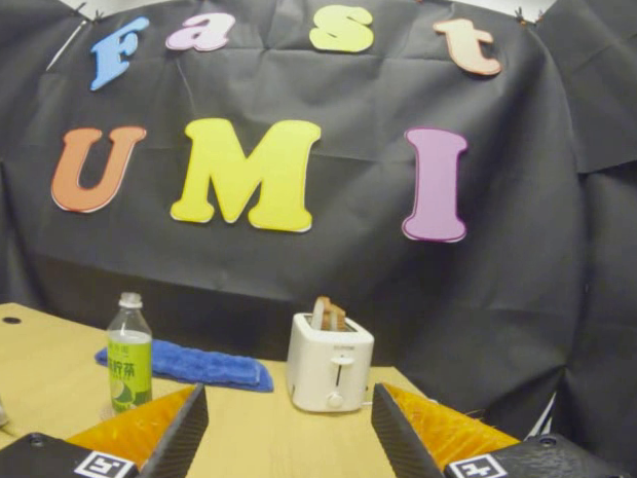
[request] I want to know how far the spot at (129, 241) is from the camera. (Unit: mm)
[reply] around 743mm
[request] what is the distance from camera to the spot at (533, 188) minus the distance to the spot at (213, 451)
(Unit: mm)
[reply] around 361mm
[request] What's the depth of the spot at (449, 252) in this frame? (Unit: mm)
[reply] around 693mm
